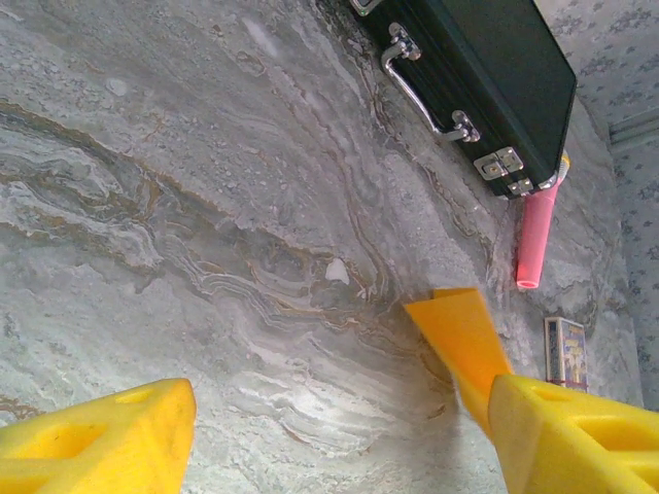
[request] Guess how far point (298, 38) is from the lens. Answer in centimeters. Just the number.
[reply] 31
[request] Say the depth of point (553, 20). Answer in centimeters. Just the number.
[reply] 57
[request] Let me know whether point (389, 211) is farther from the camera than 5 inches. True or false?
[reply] true
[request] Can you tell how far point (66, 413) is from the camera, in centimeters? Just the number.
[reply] 7
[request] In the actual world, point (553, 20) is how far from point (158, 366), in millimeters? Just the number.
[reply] 661
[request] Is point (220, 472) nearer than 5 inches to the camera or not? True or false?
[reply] false
